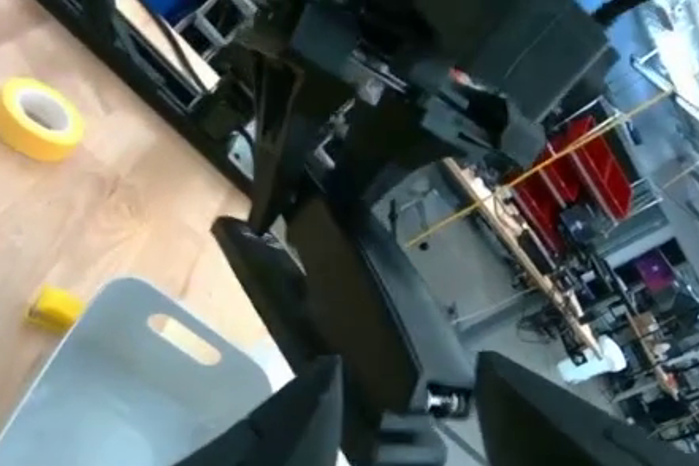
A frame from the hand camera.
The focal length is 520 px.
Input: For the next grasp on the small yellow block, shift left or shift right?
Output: Left.
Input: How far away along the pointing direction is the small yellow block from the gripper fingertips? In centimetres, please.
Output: About 21.2cm.
